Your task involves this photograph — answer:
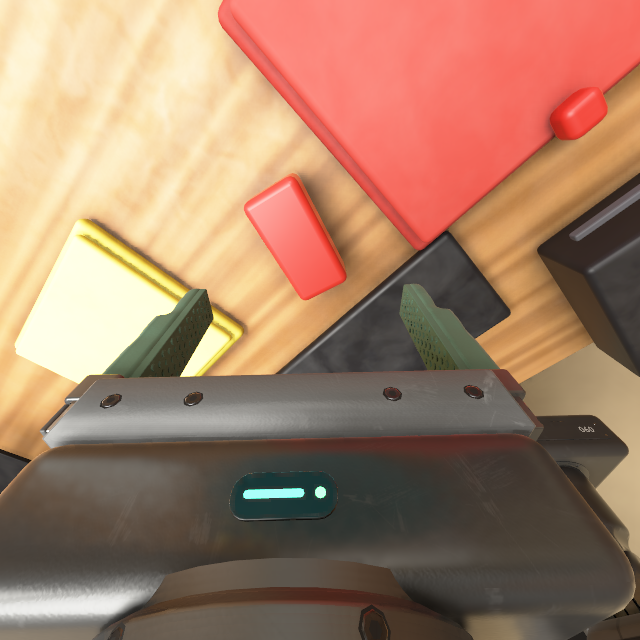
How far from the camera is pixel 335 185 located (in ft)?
0.98

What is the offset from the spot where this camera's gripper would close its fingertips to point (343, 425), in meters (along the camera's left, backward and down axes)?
(-0.013, 0.100, 0.035)

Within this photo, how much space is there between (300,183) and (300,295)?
0.11 meters

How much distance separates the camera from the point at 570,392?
1.02 meters

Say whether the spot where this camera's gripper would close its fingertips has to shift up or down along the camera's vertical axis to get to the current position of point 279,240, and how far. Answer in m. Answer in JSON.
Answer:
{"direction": "up", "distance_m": 0.069}

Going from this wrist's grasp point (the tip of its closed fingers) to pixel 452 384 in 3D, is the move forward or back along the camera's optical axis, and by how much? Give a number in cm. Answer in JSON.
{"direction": "back", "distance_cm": 9.0}

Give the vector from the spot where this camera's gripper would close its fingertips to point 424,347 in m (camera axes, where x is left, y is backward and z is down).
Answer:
(-0.056, 0.034, 0.024)

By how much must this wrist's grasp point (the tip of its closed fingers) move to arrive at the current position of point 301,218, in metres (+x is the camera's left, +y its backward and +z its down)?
(0.010, -0.106, -0.087)

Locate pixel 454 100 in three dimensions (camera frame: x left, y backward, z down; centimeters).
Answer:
(-11.3, -23.5, -18.4)

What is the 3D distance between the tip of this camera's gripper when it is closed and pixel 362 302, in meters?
0.21

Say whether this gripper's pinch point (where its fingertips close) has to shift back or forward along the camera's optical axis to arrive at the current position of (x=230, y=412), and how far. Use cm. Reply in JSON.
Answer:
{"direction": "back", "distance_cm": 9.6}

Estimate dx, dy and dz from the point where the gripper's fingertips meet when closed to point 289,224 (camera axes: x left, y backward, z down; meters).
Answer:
(0.022, -0.109, -0.082)

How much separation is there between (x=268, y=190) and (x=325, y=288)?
113mm

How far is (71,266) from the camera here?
0.31 m

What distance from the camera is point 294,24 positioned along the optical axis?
0.687 ft

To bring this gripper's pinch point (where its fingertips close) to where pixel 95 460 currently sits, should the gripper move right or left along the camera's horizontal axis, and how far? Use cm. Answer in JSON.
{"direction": "left", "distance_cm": 3.7}

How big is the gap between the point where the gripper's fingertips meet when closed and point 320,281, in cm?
14.4

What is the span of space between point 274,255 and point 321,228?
55mm

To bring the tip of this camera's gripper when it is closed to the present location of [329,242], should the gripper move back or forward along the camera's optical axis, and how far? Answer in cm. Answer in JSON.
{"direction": "forward", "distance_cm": 12.4}

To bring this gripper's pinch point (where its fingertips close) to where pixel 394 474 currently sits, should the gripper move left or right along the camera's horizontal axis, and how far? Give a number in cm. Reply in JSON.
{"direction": "right", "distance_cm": 2.2}
